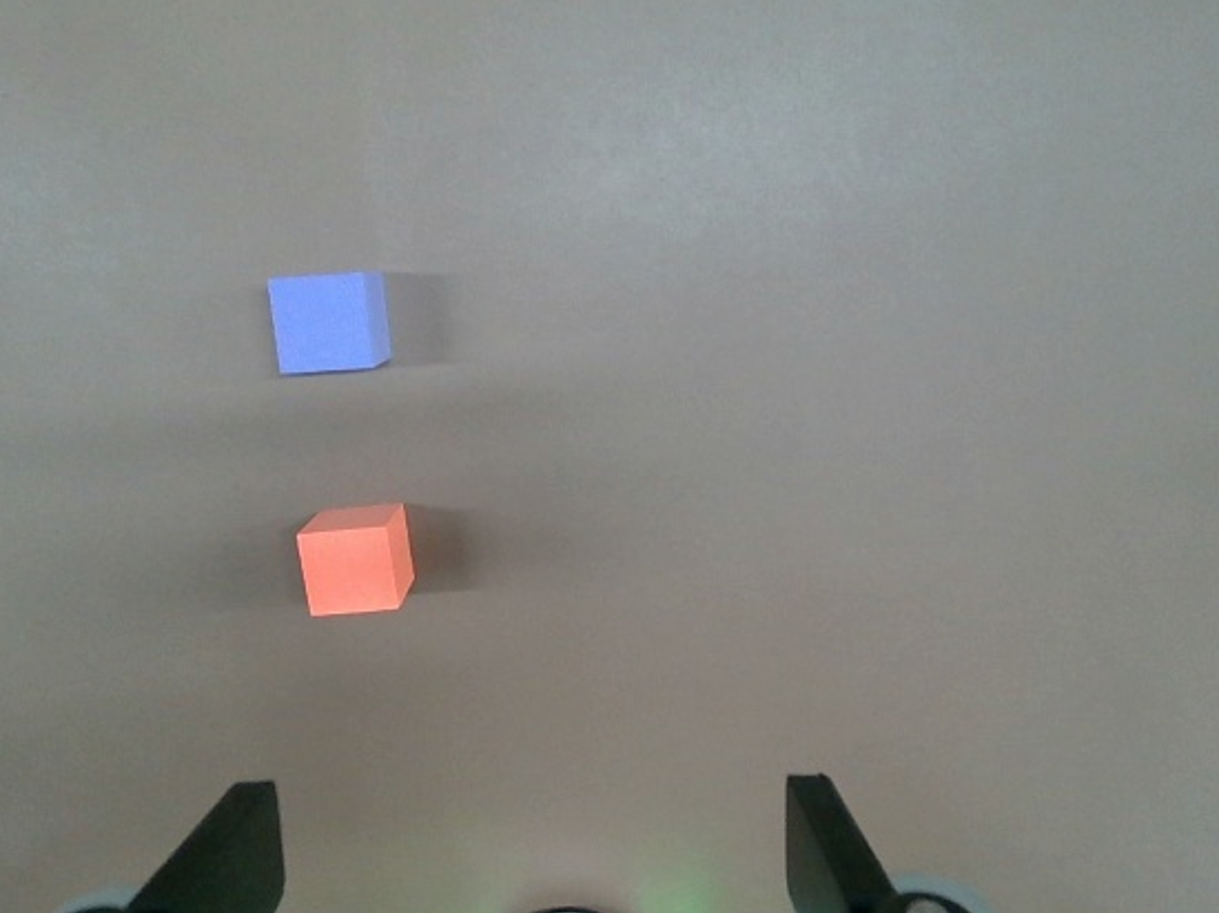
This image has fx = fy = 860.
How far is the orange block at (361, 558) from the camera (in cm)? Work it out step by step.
Real size ≈ 7.2 cm
Edge pixels: (302, 565), (408, 554)
Size in the image = √((408 − 302)² + (565 − 554)²) = 107 px
Depth = focal length × real size ÷ size in the image = 860 × 7.2 ÷ 107 = 57.9 cm
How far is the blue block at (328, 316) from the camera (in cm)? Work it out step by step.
Real size ≈ 6.0 cm
Edge pixels: (326, 276), (333, 372)
Size in the image = √((333 − 326)² + (372 − 276)²) = 96 px
Depth = focal length × real size ÷ size in the image = 860 × 6.0 ÷ 96 = 53.8 cm
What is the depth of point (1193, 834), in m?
0.723
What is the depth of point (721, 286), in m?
0.603
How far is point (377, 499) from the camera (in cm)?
63.8
